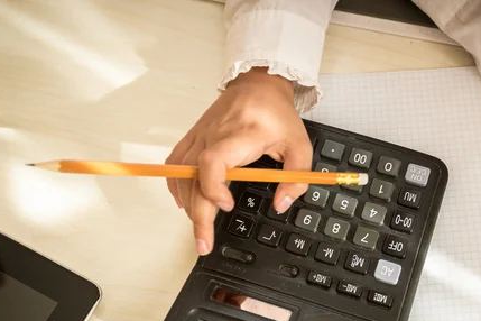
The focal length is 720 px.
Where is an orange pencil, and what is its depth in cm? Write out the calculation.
Position in the image: (195, 173)
Endpoints: (34, 166), (367, 180)
Apparent span = sqrt((367 - 34)^2 + (180 - 166)^2) = 333 px
Real span: about 18.9 cm
Distance from the camera = focal length * real span / apparent span = 720 * 18.9 / 333 = 40.9 cm
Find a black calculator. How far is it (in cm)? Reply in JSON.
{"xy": [313, 282], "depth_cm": 41.9}
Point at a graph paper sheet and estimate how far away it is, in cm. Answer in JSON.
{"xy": [473, 205], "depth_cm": 45.1}
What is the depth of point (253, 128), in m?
0.438
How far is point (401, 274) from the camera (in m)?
0.420
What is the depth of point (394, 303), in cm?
41.5
